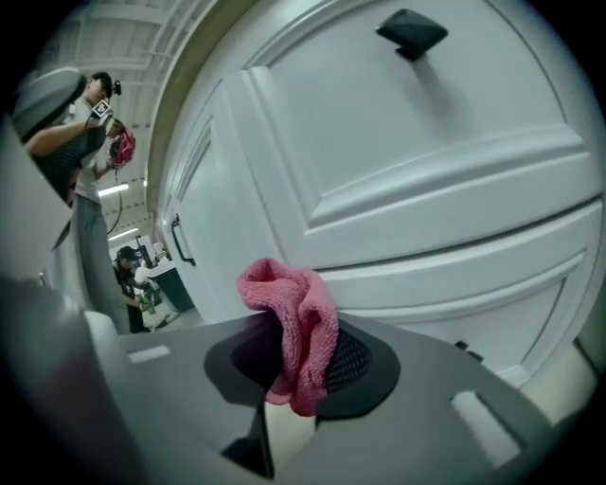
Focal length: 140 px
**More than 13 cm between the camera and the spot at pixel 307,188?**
No.

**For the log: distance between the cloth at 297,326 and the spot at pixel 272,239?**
About 7.8 cm.

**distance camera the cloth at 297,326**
About 7.1 cm.

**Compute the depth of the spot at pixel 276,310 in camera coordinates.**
About 7.3 cm.

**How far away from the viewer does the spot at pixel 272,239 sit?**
About 12.6 cm.

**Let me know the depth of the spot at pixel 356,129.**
About 6.7 cm.

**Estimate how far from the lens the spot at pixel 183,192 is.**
About 21.6 cm.

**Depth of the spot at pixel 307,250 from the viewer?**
About 10.8 cm.

